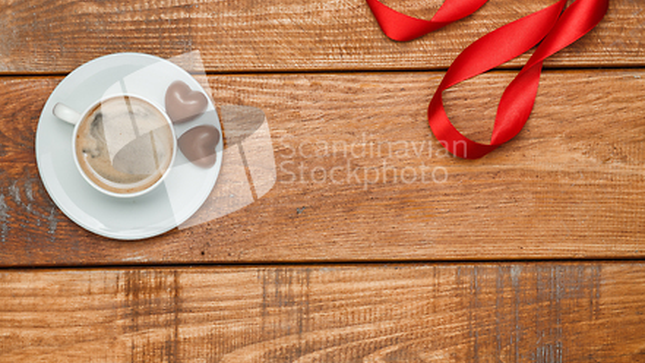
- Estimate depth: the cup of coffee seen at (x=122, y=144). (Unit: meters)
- 0.517 meters or so.
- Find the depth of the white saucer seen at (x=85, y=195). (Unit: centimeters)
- The depth is 52.2 centimeters.
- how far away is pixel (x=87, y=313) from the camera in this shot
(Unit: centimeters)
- Pixel (x=87, y=313) sits about 54.0 centimeters away.
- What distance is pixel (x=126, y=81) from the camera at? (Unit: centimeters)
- 53.2 centimeters or so.
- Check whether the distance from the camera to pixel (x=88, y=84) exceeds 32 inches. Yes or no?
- no
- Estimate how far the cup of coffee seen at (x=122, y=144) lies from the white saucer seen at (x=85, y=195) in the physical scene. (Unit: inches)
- About 2.0 inches apart.
